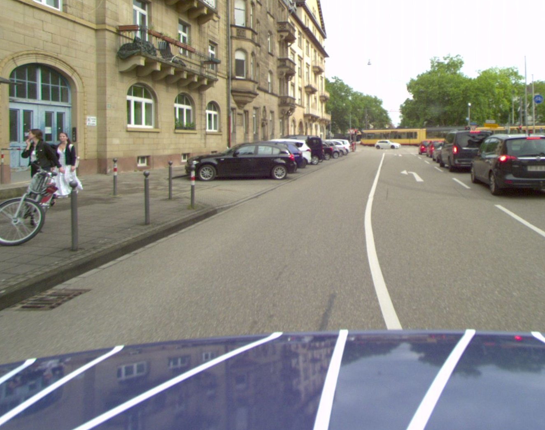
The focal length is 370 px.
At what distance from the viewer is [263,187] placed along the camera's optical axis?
44.1 feet

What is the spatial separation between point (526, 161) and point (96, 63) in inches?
572

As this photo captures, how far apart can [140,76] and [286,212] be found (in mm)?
10314

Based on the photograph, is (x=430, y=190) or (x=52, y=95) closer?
(x=430, y=190)

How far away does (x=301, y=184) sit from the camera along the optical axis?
14422 mm

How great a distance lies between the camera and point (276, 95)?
34.1 m

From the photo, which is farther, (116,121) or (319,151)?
(319,151)

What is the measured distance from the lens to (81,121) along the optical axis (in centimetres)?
1418

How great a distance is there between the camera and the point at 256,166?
14.5 meters

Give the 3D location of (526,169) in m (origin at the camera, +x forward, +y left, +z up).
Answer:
(8.04, -6.12, 0.99)

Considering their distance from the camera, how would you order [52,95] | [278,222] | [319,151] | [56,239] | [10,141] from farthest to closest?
[319,151]
[52,95]
[10,141]
[278,222]
[56,239]

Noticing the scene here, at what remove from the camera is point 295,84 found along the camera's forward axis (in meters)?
40.9

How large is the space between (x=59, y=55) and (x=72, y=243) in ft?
30.4

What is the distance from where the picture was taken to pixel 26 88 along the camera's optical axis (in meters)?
14.6

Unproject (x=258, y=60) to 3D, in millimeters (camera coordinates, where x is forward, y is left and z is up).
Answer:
(29495, 1061, 12463)

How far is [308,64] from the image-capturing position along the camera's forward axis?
46599 mm

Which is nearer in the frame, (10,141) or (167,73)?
(10,141)

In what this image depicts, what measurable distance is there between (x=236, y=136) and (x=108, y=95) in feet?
41.0

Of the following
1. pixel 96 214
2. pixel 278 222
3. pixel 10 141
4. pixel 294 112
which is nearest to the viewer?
pixel 278 222

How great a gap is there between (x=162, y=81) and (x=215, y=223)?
11.6m

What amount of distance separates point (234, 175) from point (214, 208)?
4.88 meters

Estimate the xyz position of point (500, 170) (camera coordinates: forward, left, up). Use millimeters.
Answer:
(8317, -5617, 1007)

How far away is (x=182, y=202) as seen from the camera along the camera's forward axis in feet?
34.0
